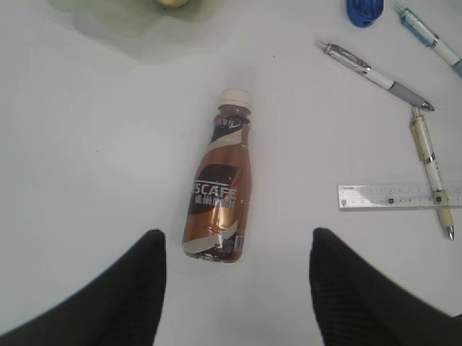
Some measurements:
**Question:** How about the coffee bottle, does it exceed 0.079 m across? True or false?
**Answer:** false

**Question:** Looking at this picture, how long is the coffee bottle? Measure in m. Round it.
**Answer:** 0.16

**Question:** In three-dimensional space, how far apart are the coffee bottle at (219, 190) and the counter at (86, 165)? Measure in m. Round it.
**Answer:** 0.15

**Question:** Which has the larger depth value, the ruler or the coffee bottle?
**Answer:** ruler

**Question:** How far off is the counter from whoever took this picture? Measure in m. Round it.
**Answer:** 0.37

